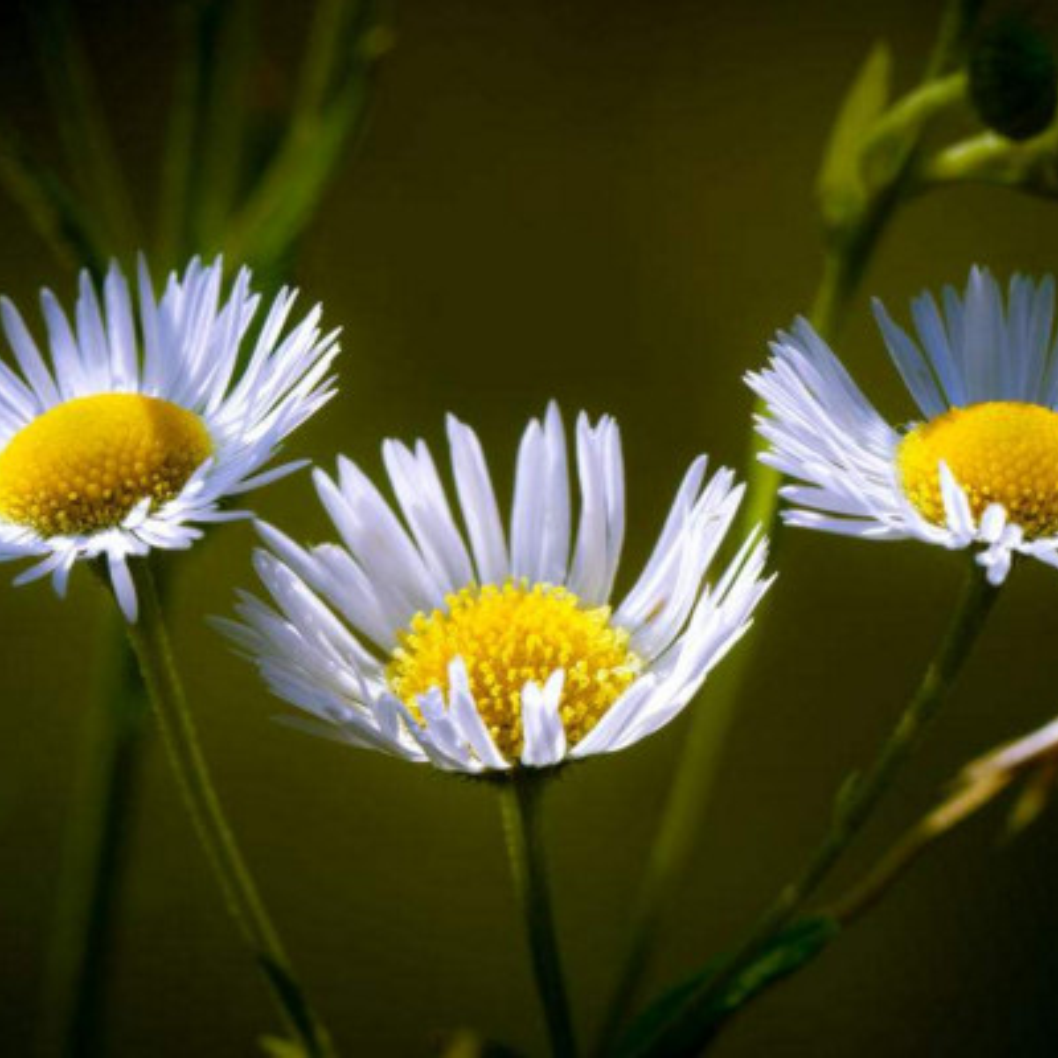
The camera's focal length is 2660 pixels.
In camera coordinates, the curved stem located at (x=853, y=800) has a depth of 0.080 metres.
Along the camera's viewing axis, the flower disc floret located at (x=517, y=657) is 0.086 metres out.
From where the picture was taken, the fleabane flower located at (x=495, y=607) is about 0.089 metres away.
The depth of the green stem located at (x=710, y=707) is 0.093 metres.
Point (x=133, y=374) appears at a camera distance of 0.090 metres.
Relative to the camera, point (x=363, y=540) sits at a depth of 0.088 metres.
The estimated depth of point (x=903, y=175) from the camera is 0.094 metres.
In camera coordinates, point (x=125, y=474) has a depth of 0.086 metres.
